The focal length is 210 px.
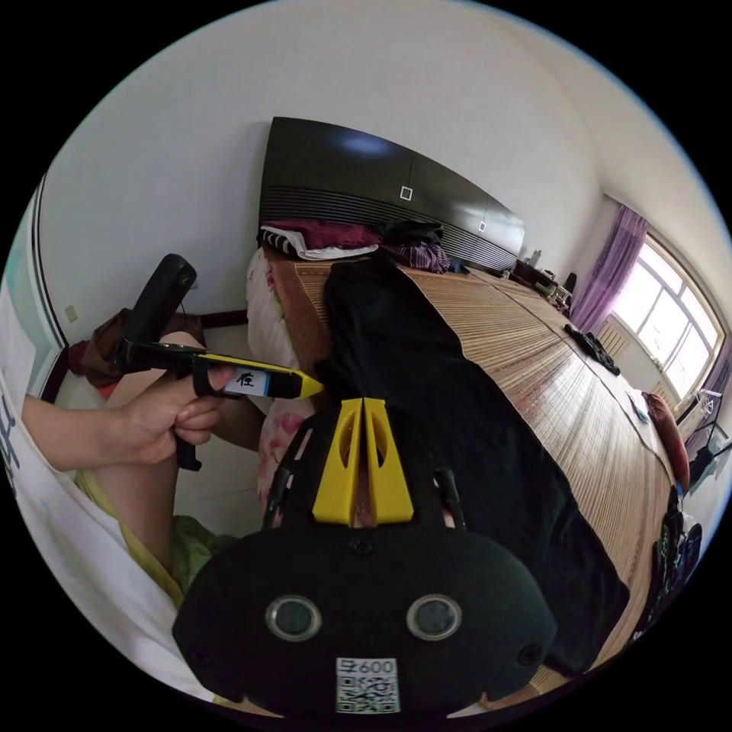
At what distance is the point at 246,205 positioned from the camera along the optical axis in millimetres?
892

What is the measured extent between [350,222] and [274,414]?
4.092 ft

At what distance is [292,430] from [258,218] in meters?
1.194

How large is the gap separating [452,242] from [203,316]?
1.990 metres

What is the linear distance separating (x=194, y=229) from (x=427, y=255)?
1320 millimetres

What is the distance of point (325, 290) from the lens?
536 mm

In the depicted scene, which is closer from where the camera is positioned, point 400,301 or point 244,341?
point 400,301

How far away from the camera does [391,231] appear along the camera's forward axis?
1036 millimetres

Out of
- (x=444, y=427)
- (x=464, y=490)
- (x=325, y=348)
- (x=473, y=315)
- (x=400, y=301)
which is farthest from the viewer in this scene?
(x=473, y=315)

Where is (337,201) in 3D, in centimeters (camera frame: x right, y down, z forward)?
(-13.9, -99.7, 99.7)

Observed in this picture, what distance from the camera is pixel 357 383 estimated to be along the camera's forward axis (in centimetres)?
33.8

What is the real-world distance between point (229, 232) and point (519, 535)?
1.653 m

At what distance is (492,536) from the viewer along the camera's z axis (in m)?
0.208

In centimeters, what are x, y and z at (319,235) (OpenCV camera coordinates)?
(-15.3, -50.3, 67.1)

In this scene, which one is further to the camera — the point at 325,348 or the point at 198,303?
the point at 198,303

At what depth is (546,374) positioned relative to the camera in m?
0.558

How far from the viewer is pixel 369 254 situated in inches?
34.96

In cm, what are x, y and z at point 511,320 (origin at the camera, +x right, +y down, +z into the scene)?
(64.8, -23.7, 78.6)

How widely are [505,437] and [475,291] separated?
86.4 centimetres

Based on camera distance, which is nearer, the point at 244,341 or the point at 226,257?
the point at 226,257

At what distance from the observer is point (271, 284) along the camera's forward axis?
57.1 cm

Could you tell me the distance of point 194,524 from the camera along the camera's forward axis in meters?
0.355

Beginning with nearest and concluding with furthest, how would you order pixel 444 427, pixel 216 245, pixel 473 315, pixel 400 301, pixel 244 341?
pixel 444 427 < pixel 400 301 < pixel 473 315 < pixel 216 245 < pixel 244 341
